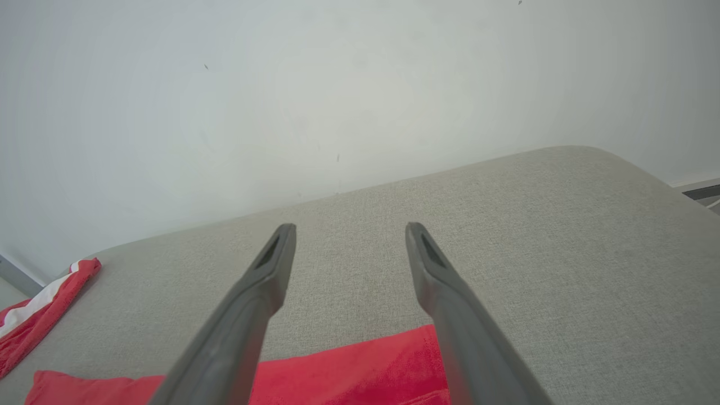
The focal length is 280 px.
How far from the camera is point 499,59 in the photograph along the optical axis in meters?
0.50

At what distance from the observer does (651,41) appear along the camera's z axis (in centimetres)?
47.6

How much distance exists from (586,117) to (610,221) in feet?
1.30

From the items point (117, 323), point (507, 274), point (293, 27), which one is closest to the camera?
point (507, 274)

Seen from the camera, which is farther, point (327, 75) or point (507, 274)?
point (327, 75)

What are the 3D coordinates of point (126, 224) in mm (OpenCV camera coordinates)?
(-620, 64, 720)

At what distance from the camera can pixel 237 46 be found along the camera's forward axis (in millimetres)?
490

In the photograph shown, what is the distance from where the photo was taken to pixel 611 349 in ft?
0.63

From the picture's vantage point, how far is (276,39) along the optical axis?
19.09 inches

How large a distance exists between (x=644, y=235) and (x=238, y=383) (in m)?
0.37

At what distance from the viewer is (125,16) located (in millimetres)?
464

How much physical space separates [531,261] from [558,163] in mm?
219

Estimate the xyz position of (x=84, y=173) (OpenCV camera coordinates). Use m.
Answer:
(-0.657, -0.065, 0.634)

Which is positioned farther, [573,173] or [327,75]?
[327,75]

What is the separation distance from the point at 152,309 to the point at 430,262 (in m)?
0.40

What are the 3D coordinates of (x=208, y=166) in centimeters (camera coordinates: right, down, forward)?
(-34.0, -7.8, 62.2)

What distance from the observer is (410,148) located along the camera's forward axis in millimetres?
601

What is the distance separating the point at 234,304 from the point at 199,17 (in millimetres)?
578

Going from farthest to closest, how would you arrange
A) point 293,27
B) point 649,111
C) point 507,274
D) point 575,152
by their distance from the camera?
1. point 649,111
2. point 293,27
3. point 575,152
4. point 507,274

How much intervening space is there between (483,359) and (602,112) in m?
0.72

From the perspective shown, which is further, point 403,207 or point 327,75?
point 327,75

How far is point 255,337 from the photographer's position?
7.1 cm

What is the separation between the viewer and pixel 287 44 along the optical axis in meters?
0.49
